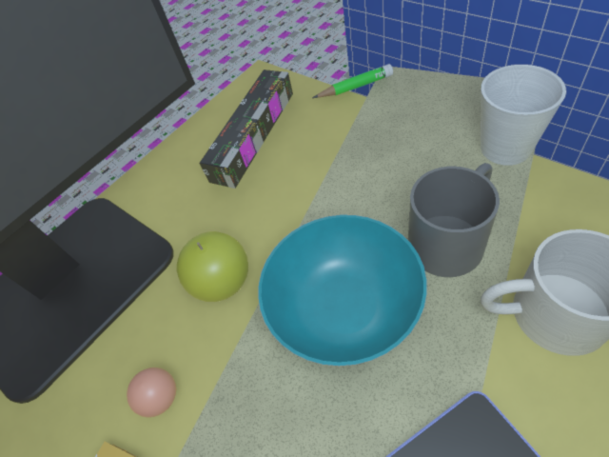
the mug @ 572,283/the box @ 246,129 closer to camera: the mug
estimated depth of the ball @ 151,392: 38.0 centimetres
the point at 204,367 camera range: 42.8 centimetres
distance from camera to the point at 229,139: 55.6 centimetres
